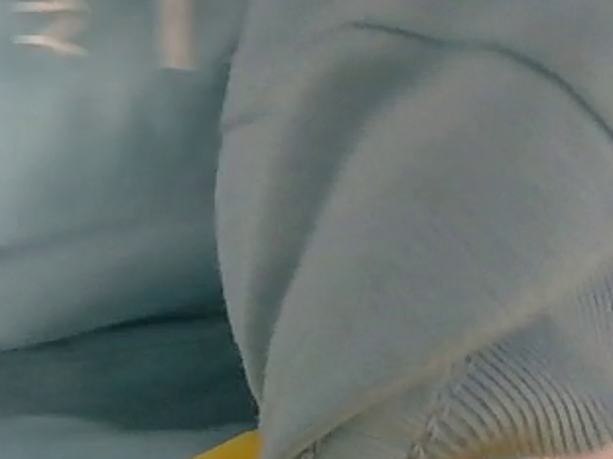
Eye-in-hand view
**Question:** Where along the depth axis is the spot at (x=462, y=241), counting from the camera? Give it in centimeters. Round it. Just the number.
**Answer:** 7

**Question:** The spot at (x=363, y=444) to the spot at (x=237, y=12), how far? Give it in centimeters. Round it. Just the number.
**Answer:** 15

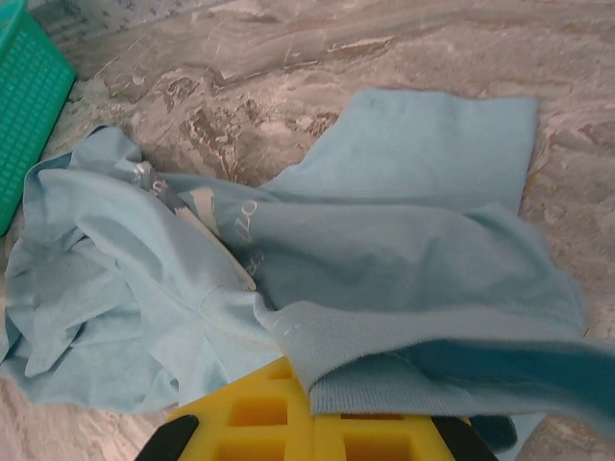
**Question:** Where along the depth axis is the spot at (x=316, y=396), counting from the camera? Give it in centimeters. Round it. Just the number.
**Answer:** 7

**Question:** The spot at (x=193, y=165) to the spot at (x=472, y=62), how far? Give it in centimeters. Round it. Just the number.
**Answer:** 27

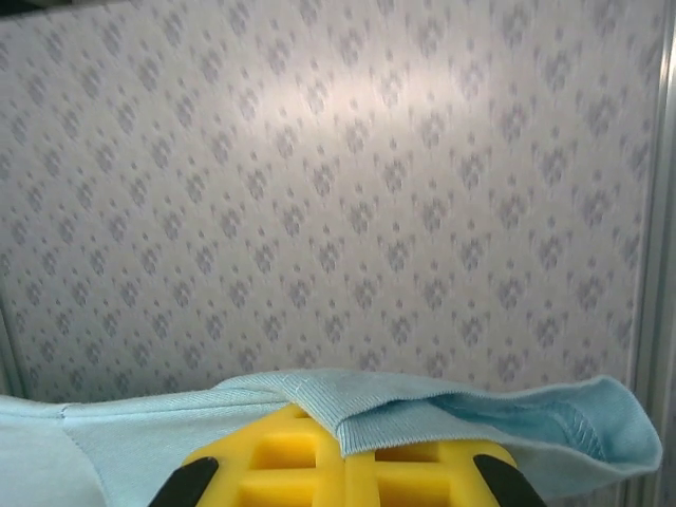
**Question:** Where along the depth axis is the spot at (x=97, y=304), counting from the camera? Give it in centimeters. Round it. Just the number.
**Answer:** 82

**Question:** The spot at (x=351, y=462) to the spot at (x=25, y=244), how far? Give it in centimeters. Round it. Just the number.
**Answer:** 99

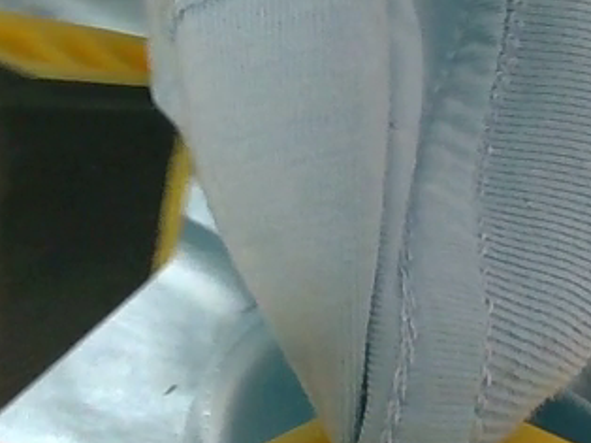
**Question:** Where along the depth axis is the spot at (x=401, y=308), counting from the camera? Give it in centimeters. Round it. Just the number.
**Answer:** 7

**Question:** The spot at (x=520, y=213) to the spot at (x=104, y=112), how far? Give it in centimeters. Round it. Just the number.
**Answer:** 6

